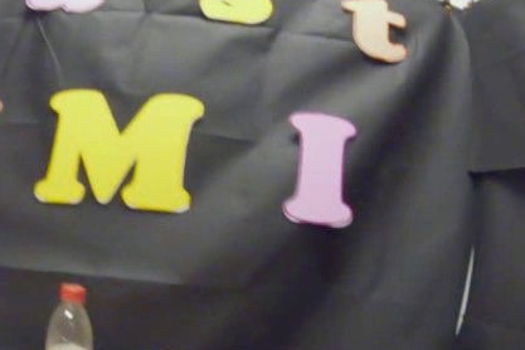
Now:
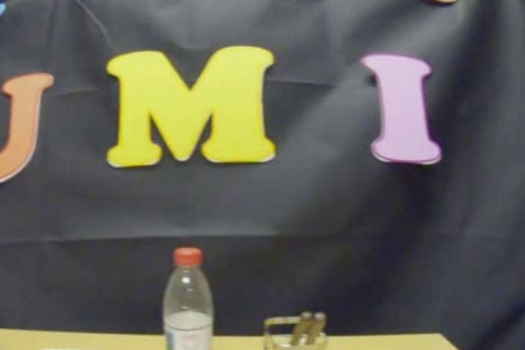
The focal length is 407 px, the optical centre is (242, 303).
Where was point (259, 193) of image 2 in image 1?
[169, 242]
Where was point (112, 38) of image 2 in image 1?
[62, 73]
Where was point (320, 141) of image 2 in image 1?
[235, 196]
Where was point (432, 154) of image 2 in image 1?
[343, 216]
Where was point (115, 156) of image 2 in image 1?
[41, 190]
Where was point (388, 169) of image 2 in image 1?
[297, 228]
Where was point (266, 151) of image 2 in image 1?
[181, 202]
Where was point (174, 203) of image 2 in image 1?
[89, 242]
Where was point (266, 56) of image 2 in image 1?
[198, 107]
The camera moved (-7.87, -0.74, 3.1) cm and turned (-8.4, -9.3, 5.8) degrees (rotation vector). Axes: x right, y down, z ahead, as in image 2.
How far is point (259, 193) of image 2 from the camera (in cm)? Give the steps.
In image 1: (169, 242)
Lens distortion: too large to triangulate
Depth by eye: about 80.5 cm
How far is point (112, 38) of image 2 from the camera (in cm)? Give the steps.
In image 1: (62, 73)
Lens distortion: too large to triangulate
Depth by eye: about 68.0 cm
